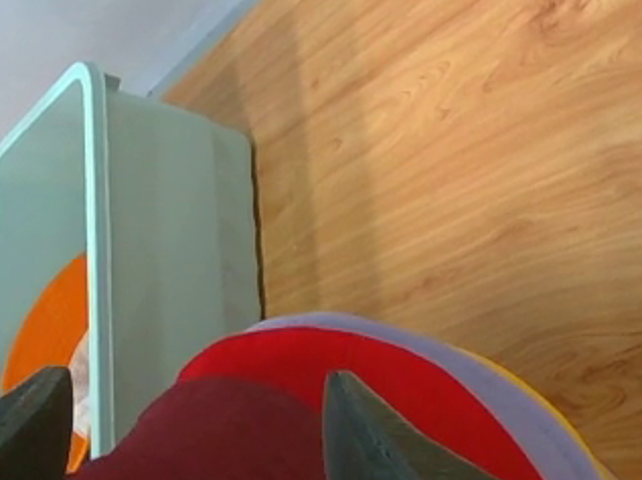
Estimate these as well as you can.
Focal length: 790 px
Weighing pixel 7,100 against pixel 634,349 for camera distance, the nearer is pixel 634,349.
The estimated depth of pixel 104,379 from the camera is 45.4 centimeters.
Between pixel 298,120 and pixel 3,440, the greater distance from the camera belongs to pixel 298,120.
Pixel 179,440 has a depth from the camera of 24.9 centimeters.
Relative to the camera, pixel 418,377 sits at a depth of 27.4 centimeters.
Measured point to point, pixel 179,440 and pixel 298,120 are 35.5 centimeters apart.
